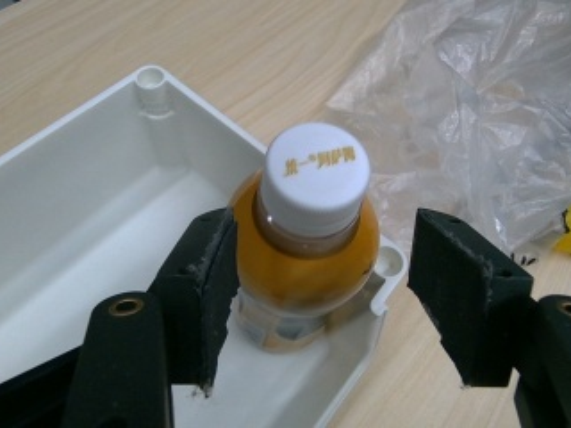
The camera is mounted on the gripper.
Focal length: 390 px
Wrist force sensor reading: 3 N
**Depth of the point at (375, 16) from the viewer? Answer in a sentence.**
In camera coordinates, the point at (375, 16) has a depth of 39.2 centimetres.

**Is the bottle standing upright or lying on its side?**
The bottle is standing upright.

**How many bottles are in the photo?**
There is one bottle.

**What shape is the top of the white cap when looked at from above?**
Round

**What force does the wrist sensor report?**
The wrist sensor reports a force of 3 N.

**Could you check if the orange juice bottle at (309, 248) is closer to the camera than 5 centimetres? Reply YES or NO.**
NO

